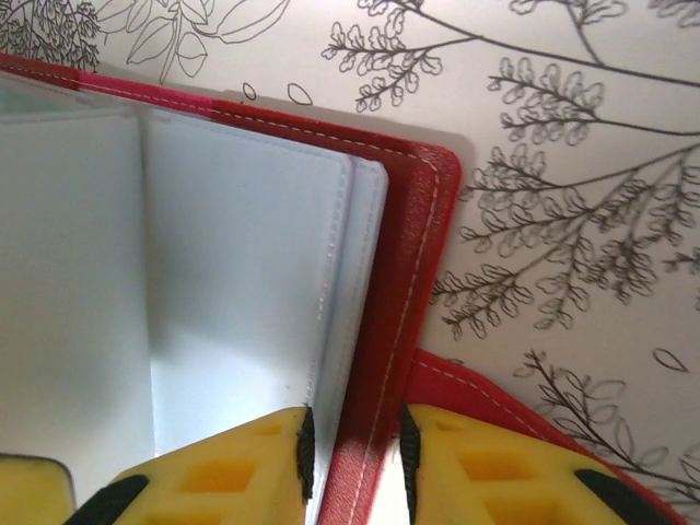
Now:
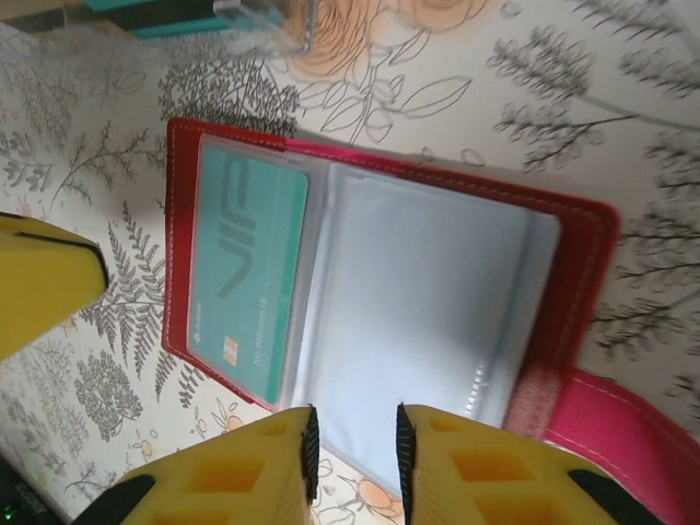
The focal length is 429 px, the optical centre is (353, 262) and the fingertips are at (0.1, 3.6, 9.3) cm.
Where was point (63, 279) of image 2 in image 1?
out of view
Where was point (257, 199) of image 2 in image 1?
[42, 152]
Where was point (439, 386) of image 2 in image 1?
[277, 380]
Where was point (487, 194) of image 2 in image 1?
[313, 139]
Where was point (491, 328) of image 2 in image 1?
[316, 314]
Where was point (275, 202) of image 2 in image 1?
[73, 157]
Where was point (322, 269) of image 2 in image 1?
[141, 243]
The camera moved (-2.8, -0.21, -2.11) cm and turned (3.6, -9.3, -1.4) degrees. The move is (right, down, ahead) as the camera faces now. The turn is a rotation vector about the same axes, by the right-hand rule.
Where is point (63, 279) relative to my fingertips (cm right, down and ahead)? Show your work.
Match in image 1: out of view, so can't triangulate
Estimated depth ~ 12.0 cm
Right of the camera = (x - centre x) * depth / focal length = (63 - 353) * 12.0 / 429 = -8.1 cm
Down from the camera = (y - centre y) * depth / focal length = (279 - 262) * 12.0 / 429 = 0.5 cm
Offset = (right, down, depth) - fingertips = (-8.1, 0.5, 12.0) - (0.1, 3.6, 9.3) = (-8.2, -3.1, 2.7) cm
Would closing now pinch that exact spot? no
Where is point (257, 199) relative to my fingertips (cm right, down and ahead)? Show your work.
Match in image 1: (42, 152)
Lens distortion: small
Without the rotation = (42, 152) rotated by (-3.6, 9.3, 1.4) degrees = (143, 183)
Disparity in x = 143 - 257 = -114 px
Pixels from centre = 143 - 353 = -210 px
Depth = (focal length * move right - pixels from centre * move ahead) / disparity = (429 * (-2.8) - (-210) * (-2.11)) / (-114) = (-1201.2 - 443.1) / (-114) = -1644.3 / (-114) = 14.4 cm
Right of the camera = (x - centre x) * depth / focal length = (257 - 353) * 14.4 / 429 = -3.2 cm
Down from the camera = (y - centre y) * depth / focal length = (199 - 262) * 14.4 / 429 = -2.1 cm
Offset = (right, down, depth) - fingertips = (-3.2, -2.1, 14.4) - (0.1, 3.6, 9.3) = (-3.3, -5.7, 5.1) cm
Would closing now pinch that exact spot? no
